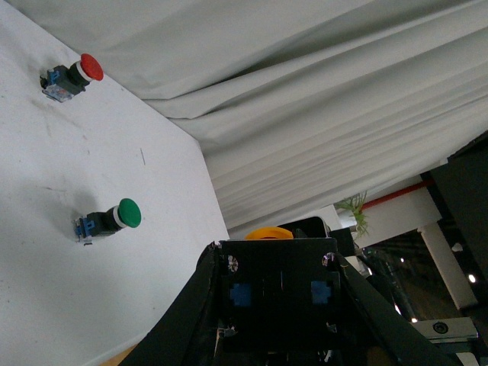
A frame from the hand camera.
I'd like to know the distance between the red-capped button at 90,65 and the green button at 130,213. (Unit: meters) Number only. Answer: 0.212
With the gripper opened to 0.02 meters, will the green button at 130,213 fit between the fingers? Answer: No.
